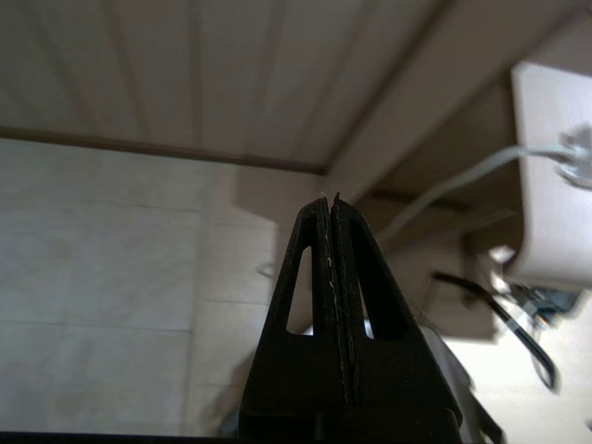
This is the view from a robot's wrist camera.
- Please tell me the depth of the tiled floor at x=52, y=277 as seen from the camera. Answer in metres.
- 0.972 metres
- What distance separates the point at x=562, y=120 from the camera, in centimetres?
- 39.9 centimetres
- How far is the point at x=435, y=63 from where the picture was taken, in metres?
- 0.488 metres
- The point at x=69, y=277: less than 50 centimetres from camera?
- no
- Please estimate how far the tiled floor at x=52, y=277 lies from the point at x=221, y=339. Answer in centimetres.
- 44.6 centimetres
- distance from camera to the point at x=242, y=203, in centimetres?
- 111.3 centimetres
